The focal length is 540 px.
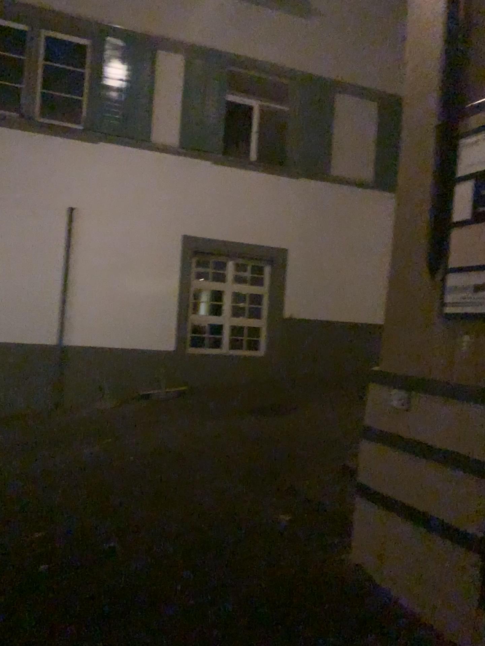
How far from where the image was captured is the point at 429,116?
3.15m

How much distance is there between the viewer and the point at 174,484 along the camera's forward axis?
464cm

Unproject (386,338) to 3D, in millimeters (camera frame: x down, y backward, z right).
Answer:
(135, -3283, 883)

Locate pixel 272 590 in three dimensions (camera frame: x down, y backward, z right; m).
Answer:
(1.53, -3.01, 0.17)

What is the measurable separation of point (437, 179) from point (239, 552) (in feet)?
8.43

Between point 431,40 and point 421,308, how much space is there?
1604 mm

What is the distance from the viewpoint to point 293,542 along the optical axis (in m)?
3.56

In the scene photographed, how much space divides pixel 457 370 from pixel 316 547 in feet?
5.00

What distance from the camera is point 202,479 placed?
15.6 feet

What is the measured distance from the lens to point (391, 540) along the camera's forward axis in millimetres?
3029

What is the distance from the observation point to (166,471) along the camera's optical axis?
4938 millimetres

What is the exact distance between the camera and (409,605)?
112 inches

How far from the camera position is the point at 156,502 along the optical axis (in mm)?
4285

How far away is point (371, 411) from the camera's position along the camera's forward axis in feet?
10.9

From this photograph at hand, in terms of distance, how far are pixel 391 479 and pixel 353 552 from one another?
570 mm

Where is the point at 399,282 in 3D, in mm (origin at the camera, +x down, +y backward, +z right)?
(-200, -3230, 944)
